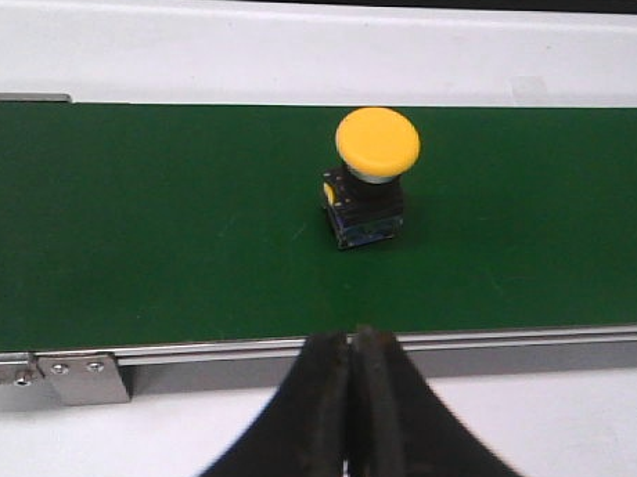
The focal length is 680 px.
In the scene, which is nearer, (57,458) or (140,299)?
(140,299)

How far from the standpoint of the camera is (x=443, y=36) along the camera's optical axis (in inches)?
21.22

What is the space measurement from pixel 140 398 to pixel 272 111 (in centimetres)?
17.8

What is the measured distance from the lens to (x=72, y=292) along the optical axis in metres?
0.33

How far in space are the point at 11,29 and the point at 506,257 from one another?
384mm

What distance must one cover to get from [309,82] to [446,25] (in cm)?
13.2

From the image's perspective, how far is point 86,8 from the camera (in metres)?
0.52

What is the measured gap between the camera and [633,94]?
0.53m

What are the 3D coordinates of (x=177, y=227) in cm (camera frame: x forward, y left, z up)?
(35.5, 7.2, 0.6)

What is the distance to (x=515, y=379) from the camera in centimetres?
40.4

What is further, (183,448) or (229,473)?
(183,448)

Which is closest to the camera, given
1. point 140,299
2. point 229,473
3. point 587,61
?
point 229,473

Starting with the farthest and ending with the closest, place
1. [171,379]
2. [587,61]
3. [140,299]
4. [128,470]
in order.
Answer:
[587,61], [171,379], [128,470], [140,299]

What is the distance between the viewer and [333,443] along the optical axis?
0.275 feet

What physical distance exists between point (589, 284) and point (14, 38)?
421 millimetres

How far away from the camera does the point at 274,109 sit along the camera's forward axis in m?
0.40

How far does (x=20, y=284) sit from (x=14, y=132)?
0.305 feet

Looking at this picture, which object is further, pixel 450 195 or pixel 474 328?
pixel 450 195

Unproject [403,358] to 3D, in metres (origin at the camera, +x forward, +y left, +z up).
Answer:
(0.106, -0.013, -0.019)

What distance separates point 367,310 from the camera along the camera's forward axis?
34.1 cm

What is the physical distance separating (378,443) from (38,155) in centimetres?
33.3

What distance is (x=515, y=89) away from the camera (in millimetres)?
517

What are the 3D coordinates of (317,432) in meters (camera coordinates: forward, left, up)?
(0.084, 0.000, -0.024)
